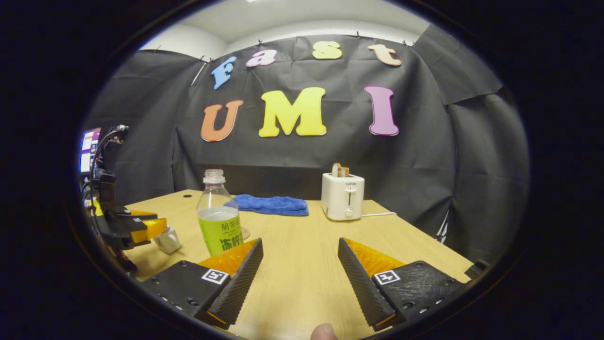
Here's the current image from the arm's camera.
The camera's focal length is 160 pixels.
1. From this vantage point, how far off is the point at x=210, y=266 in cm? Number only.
7.3
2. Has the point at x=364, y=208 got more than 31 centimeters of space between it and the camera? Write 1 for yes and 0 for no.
1
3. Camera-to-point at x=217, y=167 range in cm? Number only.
82.5
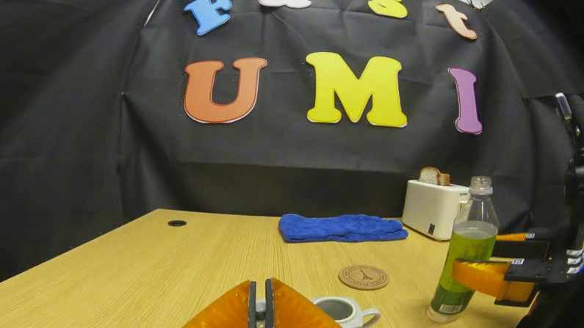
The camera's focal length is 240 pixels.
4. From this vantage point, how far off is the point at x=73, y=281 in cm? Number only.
19.4
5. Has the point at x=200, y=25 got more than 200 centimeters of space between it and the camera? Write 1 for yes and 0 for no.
0
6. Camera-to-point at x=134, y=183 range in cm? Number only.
76.2
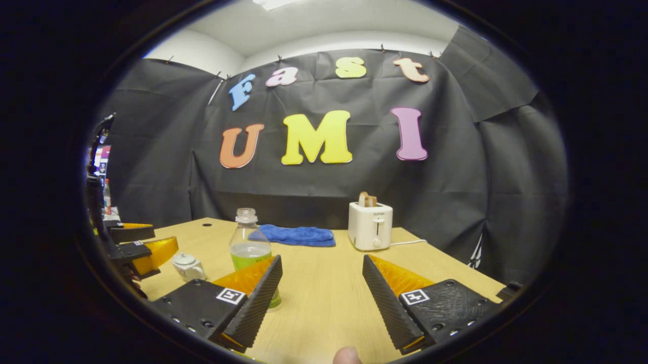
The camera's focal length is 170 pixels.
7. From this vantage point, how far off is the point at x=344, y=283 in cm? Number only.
30.7
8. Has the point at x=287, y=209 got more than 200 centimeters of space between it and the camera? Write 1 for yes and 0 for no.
0
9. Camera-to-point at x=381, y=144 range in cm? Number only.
71.0
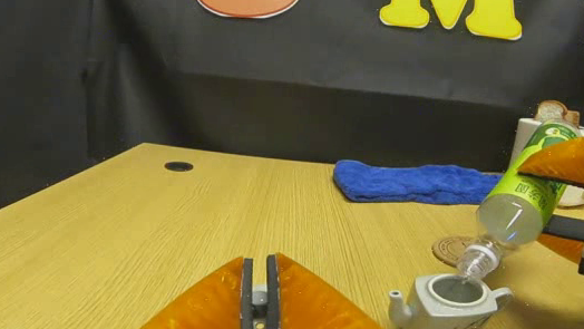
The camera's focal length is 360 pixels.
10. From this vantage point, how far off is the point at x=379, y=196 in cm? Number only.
57.5
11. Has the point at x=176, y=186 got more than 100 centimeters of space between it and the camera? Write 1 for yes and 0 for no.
0
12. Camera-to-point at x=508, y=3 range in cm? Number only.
64.6
